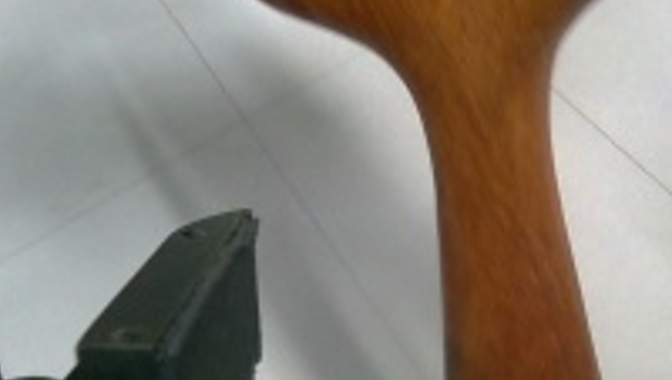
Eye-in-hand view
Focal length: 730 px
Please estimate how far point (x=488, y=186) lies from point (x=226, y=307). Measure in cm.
3.6 cm.
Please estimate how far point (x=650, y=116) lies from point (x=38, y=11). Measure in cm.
26.8 cm.
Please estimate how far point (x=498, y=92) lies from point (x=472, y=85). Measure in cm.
0.4 cm.
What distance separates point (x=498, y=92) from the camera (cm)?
9.7 cm.
